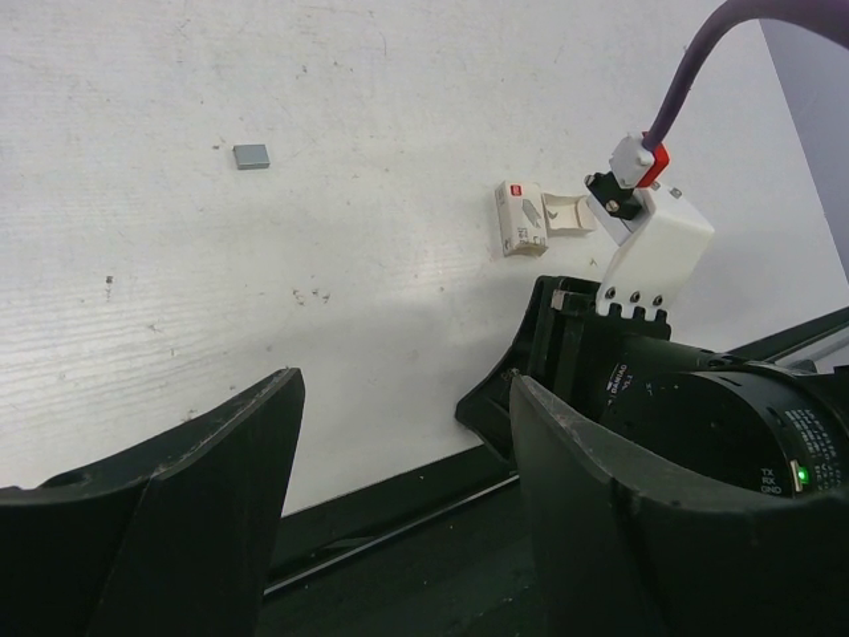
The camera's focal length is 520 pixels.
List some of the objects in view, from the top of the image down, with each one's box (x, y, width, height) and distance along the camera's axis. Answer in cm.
1. small gray block: [233, 145, 36, 25]; 30.6 cm
2. small white box: [495, 182, 53, 74]; 37.7 cm

